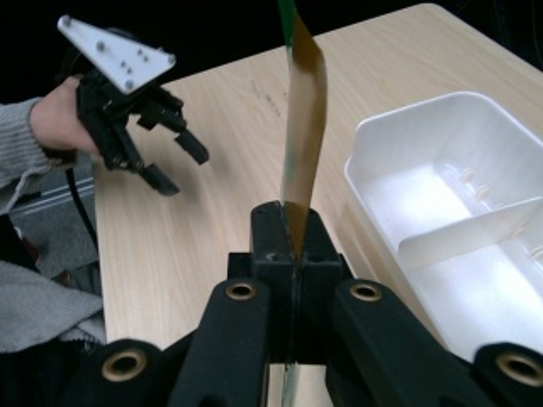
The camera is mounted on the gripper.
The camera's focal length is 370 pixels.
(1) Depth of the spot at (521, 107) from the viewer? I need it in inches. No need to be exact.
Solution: Around 18 inches
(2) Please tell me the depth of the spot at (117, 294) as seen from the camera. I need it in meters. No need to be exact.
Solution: Around 0.37 meters
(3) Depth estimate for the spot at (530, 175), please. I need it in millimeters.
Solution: Around 325 millimeters
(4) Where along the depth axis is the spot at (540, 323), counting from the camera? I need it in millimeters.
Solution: Around 317 millimeters
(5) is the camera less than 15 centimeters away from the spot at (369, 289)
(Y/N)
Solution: Y
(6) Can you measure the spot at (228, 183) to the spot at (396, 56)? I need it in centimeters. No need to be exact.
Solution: Around 32 centimeters
